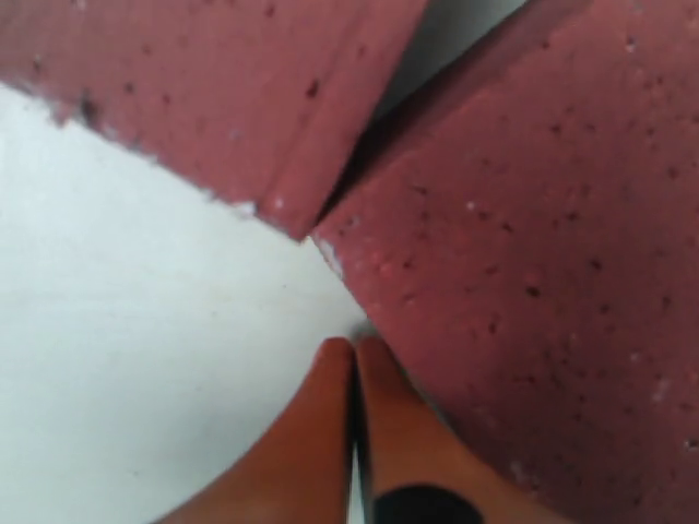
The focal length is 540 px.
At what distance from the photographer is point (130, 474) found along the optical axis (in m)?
0.13

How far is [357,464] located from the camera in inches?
4.37

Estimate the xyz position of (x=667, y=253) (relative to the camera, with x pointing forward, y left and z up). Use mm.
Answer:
(82, -48, -2)

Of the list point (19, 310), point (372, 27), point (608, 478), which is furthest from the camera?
point (19, 310)

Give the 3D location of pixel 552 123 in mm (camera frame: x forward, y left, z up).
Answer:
(77, -29, 16)

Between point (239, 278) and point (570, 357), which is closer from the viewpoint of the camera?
point (570, 357)

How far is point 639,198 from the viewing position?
80mm

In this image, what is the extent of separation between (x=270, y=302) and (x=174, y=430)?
3.8 centimetres

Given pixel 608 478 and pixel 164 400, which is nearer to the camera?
pixel 608 478

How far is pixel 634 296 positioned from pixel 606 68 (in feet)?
0.11

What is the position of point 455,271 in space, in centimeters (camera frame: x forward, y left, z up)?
(8.2, -1.7, -0.5)

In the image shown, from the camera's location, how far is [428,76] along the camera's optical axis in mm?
122

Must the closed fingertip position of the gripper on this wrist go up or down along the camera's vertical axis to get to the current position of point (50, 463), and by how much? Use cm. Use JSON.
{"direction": "down", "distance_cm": 2.1}

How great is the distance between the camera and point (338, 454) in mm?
74

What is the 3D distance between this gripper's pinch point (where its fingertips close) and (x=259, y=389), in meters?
0.03

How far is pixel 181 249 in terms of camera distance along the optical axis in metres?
0.12

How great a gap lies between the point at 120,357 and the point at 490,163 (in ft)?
0.31

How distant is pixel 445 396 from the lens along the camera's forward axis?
0.290 ft

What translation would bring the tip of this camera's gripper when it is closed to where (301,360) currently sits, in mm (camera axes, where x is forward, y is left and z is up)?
(13, 13, 2)

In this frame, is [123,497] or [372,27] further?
[123,497]

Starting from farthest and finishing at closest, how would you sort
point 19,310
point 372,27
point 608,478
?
1. point 19,310
2. point 608,478
3. point 372,27

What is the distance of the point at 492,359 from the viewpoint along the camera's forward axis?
8.6 centimetres

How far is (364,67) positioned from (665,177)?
0.05 meters

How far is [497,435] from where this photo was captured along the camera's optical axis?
9.0cm

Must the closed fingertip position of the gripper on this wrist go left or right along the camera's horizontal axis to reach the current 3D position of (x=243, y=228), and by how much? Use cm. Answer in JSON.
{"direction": "left", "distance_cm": 2.6}

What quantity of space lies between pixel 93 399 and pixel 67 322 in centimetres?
1.9

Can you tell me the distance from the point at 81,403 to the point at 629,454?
114mm
